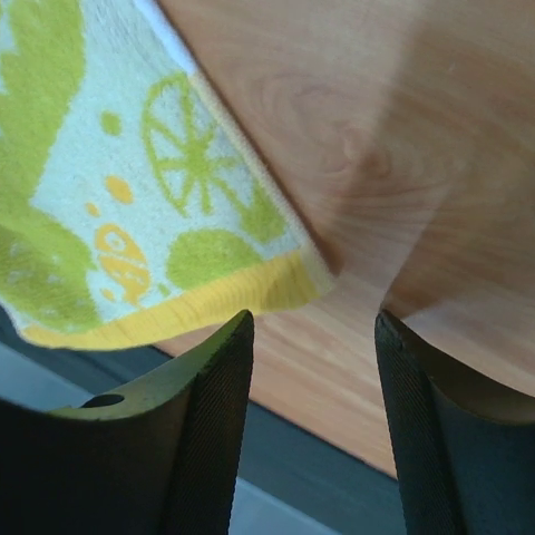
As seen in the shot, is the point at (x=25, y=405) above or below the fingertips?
The point at (x=25, y=405) appears below the fingertips in the shot.

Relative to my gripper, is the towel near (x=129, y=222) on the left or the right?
Relative to my fingers, the towel near (x=129, y=222) is on my left.

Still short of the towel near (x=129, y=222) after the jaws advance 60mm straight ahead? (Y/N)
N

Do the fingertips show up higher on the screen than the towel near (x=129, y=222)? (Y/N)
N.

